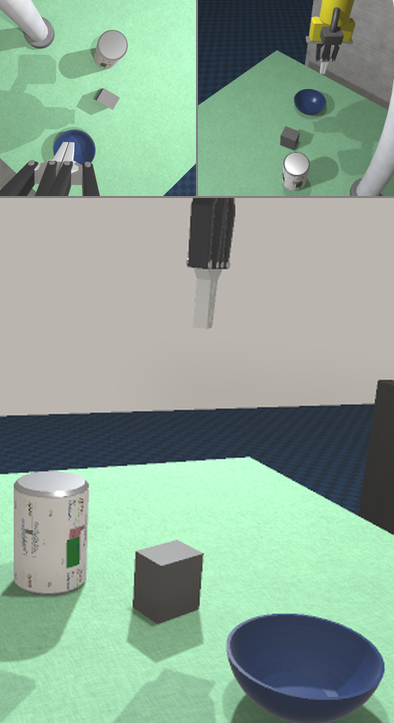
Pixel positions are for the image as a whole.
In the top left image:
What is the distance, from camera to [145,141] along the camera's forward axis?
0.447m

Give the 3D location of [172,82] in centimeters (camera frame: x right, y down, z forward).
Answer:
(23.9, -5.0, 44.9)

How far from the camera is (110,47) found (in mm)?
317

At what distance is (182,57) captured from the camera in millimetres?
450

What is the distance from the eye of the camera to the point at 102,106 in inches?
16.93

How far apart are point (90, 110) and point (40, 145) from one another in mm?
197

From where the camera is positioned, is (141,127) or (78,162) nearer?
(78,162)

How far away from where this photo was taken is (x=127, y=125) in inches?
17.31

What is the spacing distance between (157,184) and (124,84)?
353mm

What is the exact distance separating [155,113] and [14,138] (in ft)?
1.524

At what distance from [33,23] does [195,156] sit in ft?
2.044

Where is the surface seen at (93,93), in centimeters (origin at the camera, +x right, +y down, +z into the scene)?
(-1.5, -1.5, 42.6)

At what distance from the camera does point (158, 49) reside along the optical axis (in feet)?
1.449

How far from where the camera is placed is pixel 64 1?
1.341 ft

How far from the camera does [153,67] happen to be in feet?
1.450
